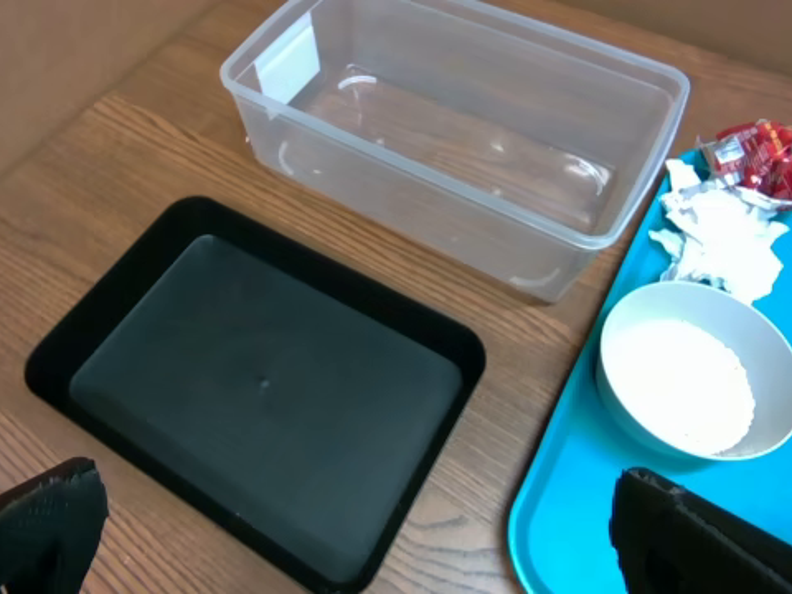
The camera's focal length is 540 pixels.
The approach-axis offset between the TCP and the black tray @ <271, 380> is 253mm.
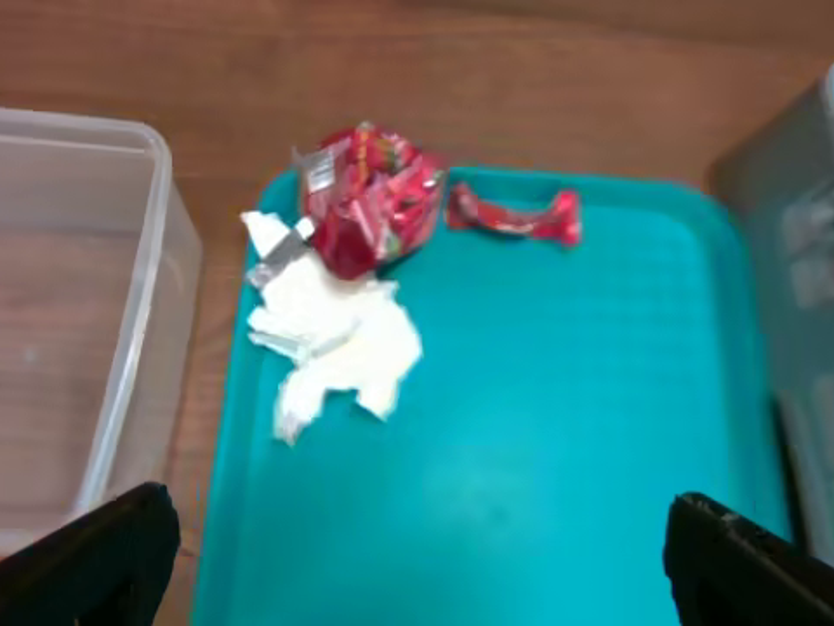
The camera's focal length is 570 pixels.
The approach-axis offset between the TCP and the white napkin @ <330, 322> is 195mm.
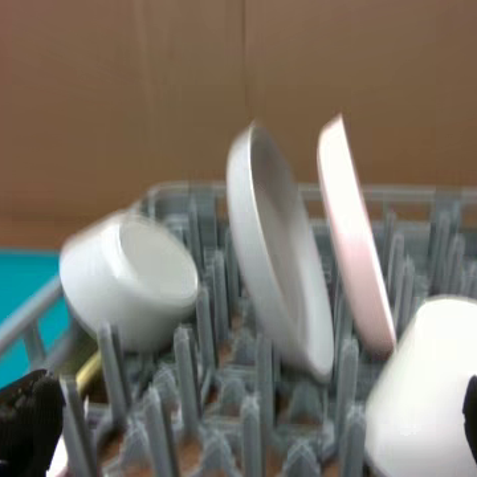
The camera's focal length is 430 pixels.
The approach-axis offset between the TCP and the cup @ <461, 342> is 94mm.
